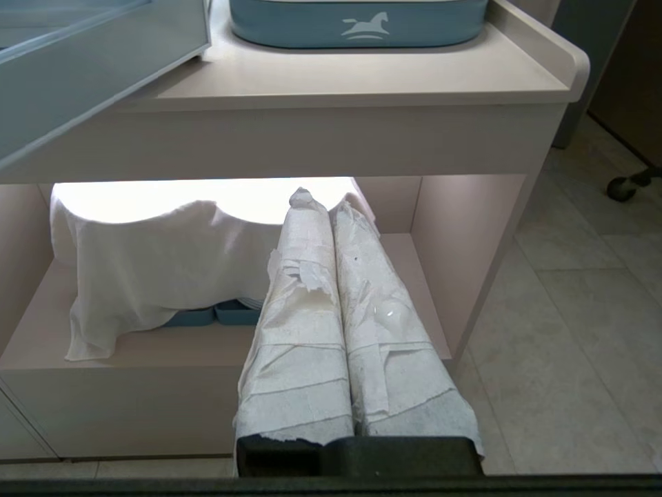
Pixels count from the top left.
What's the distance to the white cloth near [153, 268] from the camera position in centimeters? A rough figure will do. 74
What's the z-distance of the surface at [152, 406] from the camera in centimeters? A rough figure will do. 87
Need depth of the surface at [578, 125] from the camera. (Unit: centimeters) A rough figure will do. 229
